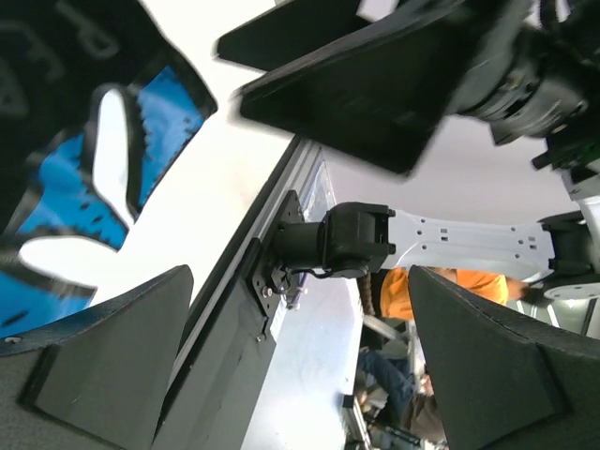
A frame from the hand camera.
How much distance separates the camera from the spot at pixel (25, 233)? No need to be exact.
It's 16 centimetres away.
Work out which of the spot at pixel (448, 432) and the spot at pixel (397, 352) is closer to the camera.
That would be the spot at pixel (448, 432).
What's the z-distance of the spot at pixel (49, 113) from the camera? No need to be exact.
It's roughly 16 centimetres from the lens.
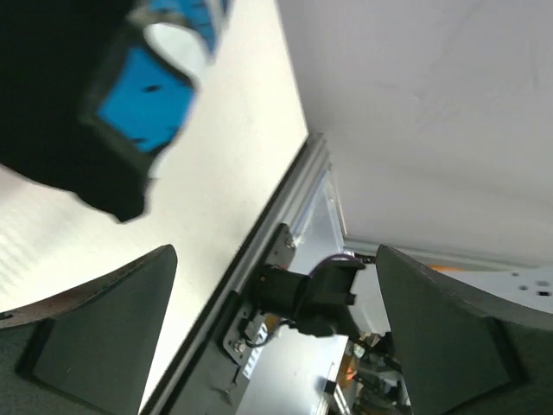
How much distance separates the camera from the spot at pixel (423, 275)? No need to be exact.
It's 10 centimetres away.
Work out which of the spot at pixel (29, 23) and the spot at pixel (251, 22) is closer to the camera.
That would be the spot at pixel (29, 23).
What's the z-distance of the spot at pixel (165, 205) from the camera? No need to be exact.
It's roughly 31 centimetres from the lens.
